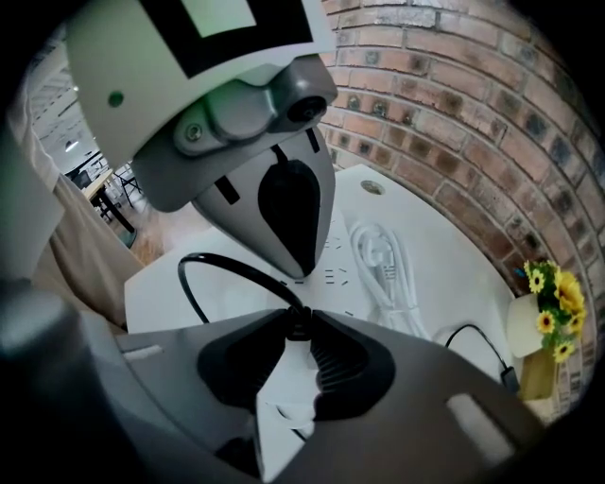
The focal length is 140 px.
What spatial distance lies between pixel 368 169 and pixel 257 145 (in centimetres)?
37.1

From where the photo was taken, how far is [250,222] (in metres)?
0.090

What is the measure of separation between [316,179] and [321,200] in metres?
0.018

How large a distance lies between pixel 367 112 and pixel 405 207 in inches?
10.30

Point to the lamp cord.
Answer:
(208, 254)

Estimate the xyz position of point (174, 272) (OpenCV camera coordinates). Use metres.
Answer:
(-0.166, 0.044, 0.145)

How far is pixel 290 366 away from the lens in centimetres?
8.4

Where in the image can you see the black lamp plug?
(299, 319)

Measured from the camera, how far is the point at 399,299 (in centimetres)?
12.1

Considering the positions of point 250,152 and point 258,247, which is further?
point 258,247

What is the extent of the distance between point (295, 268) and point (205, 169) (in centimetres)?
9.7

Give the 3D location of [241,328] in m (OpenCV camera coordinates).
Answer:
(-0.026, 0.038, 0.052)

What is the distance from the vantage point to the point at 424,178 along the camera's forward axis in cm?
25.7

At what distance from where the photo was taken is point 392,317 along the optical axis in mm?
116

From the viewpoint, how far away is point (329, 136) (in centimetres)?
40.2

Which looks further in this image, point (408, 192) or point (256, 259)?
point (408, 192)

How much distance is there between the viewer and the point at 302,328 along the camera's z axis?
8.2cm

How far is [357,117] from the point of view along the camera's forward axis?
29.9 centimetres
